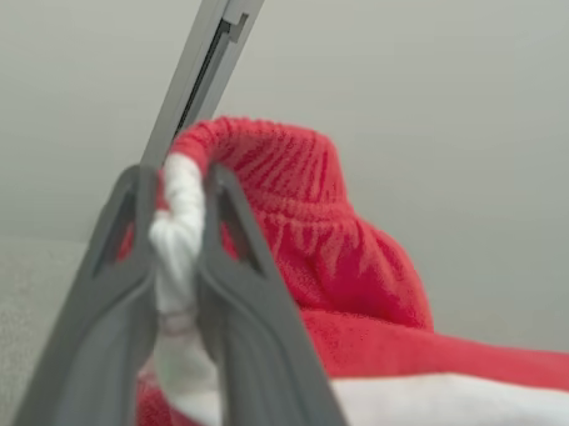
From the lens, the spot at (295,63) is about 72.7 cm away.
Of the spot at (219,86) and the spot at (29,246), the more remote from the camera is the spot at (219,86).
The depth of the spot at (210,89) is 70.4 cm.
Seen from the camera, the spot at (538,174) lies at a depth of 99.9 cm.
